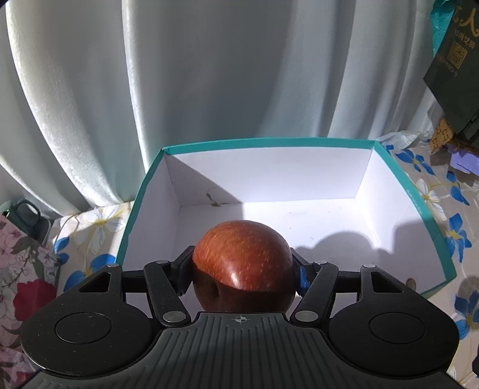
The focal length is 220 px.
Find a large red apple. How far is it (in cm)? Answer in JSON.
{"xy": [243, 269], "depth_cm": 9.5}
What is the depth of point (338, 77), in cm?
32.1
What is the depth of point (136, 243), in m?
0.19
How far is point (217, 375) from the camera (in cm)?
3.9
